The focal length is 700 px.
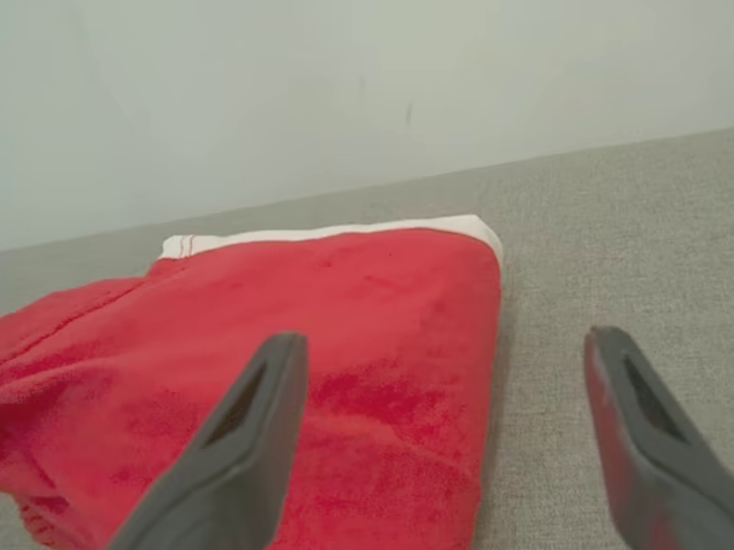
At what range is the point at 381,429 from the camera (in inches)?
7.75

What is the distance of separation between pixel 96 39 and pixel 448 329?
0.550 metres

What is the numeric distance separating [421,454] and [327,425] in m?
0.027

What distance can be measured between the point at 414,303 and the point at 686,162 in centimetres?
22.1

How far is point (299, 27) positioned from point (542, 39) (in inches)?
7.83

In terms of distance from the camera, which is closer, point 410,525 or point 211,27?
point 410,525

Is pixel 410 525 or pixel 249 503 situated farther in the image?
pixel 410 525

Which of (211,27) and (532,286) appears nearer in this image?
(532,286)

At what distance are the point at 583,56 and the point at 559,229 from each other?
0.865ft

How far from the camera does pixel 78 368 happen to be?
0.211m

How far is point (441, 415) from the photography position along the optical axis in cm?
20.4

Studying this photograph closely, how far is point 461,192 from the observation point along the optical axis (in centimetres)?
41.6

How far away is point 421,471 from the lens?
7.55 inches

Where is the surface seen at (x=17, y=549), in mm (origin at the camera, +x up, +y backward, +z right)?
(-100, -262, -126)

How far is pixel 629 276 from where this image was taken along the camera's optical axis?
0.284 metres

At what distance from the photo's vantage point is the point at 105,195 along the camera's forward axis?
2.433 ft

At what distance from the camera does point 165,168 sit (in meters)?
0.705

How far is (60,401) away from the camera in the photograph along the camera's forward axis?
0.689ft

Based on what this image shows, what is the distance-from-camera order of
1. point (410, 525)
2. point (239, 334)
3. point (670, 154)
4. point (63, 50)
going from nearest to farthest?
1. point (410, 525)
2. point (239, 334)
3. point (670, 154)
4. point (63, 50)

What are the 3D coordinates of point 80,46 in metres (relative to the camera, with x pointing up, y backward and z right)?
(0.199, -0.664, -0.247)

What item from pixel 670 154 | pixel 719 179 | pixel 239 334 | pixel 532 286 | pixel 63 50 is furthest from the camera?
pixel 63 50

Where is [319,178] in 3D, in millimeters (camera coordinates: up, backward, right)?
(89, -662, -42)

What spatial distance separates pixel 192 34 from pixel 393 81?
17.5 centimetres
